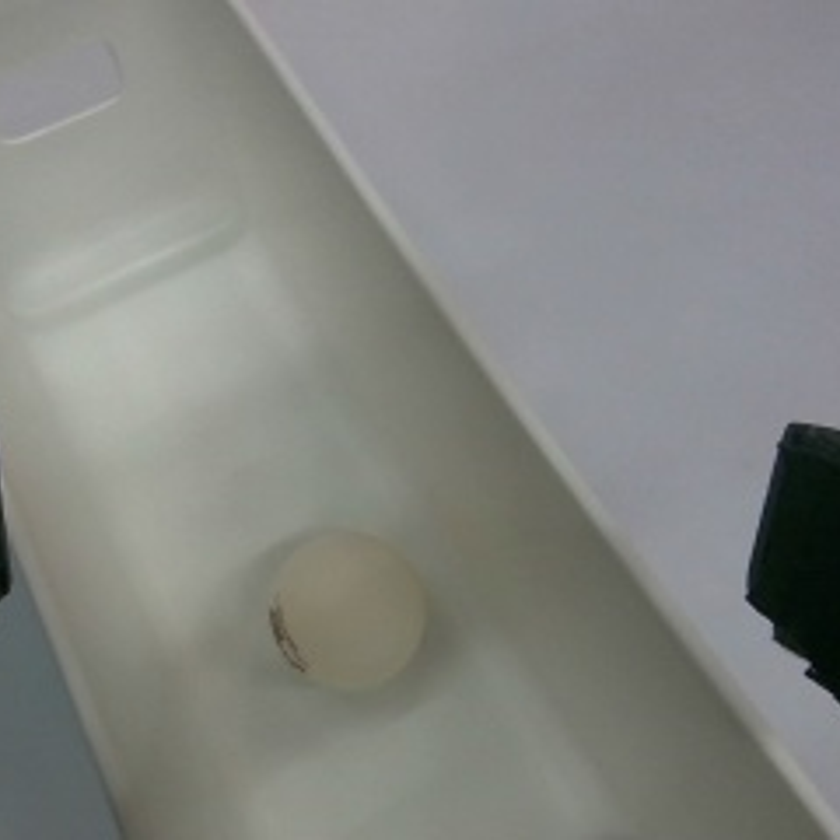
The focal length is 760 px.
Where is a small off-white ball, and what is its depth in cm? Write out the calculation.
Location: (348, 614)
Edge pixels: (350, 533), (350, 691)
Apparent span = 691 - 533 = 158 px
True span ≈ 4.3 cm
Depth = focal length * true span / apparent span = 760 * 4.3 / 158 = 20.7 cm
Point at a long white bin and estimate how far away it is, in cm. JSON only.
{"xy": [407, 264], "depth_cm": 15.6}
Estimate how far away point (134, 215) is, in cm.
26.4
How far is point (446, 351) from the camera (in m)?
0.162
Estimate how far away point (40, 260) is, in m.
0.259
